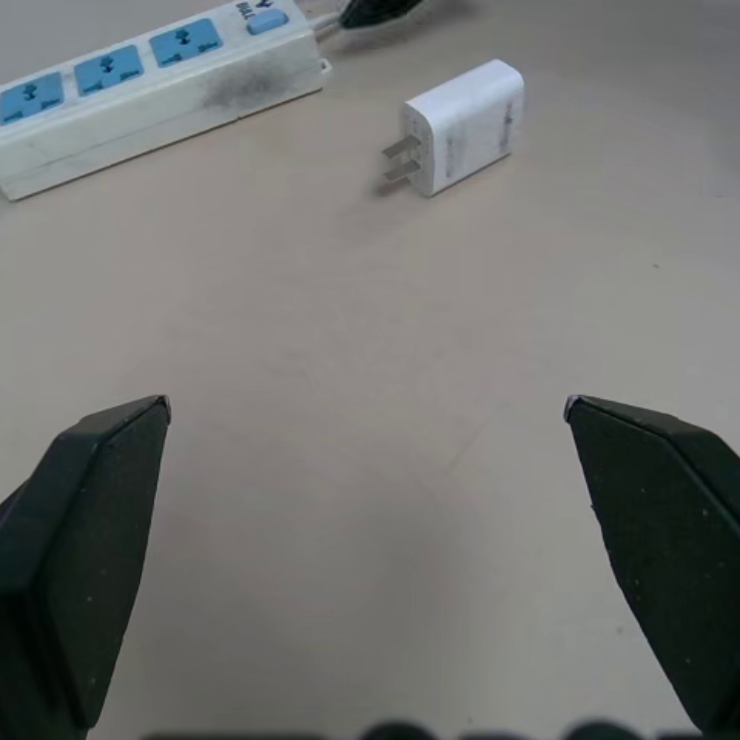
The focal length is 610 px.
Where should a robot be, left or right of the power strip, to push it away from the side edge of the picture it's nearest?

left

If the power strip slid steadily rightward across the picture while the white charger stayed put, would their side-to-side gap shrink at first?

yes

